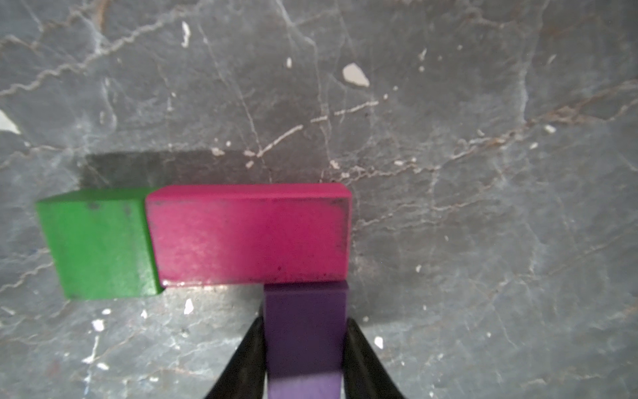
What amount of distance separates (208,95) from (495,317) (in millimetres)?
148

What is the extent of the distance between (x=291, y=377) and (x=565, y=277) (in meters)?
0.127

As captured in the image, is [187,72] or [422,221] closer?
[187,72]

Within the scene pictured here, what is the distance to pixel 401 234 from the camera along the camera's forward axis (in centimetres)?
8.9

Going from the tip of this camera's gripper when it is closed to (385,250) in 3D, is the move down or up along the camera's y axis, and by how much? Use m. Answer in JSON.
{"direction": "up", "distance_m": 0.032}

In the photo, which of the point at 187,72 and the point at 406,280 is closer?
the point at 187,72

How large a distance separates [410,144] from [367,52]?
3.2 centimetres

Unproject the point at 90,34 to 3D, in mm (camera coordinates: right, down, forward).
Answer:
(-61, -44, 63)

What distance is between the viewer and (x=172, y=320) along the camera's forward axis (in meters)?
0.091

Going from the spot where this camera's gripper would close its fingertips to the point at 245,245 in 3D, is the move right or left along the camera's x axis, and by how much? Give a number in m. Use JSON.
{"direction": "left", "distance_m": 0.020}

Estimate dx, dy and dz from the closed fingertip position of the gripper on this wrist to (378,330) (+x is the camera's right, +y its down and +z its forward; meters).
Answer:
(0.032, 0.005, 0.006)

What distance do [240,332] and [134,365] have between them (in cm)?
4.8

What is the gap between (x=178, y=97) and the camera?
0.227ft

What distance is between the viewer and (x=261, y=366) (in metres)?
0.081

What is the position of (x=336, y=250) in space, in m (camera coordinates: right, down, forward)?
(0.009, 0.015, 0.071)

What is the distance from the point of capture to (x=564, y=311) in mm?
107

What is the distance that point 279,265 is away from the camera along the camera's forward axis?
71mm

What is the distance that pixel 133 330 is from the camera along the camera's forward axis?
9.1cm

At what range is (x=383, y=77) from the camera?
0.237 feet

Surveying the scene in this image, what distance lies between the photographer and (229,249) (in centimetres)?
6.8

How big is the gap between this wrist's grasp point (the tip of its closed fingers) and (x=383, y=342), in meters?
0.037

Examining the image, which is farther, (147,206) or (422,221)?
(422,221)

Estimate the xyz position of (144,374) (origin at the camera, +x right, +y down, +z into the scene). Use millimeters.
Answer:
(-71, 71, 98)

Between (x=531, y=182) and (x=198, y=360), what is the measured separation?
153mm

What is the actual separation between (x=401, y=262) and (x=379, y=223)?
2.0 centimetres
